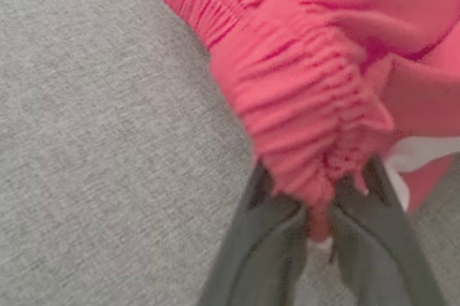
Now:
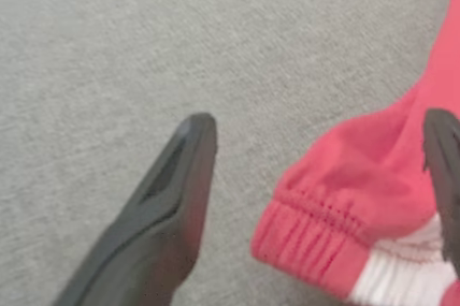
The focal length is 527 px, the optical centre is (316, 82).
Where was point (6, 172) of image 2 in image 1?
out of view
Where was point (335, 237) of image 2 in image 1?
moved
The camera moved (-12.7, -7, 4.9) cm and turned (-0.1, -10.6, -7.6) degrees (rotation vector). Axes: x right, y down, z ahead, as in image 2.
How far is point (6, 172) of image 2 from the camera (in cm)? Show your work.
Same point in image 1: out of view, so can't triangulate
Depth ≈ 15.4 cm
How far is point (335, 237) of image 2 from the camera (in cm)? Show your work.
Same point in image 1: it moved, so can't triangulate
Depth ≈ 10.9 cm
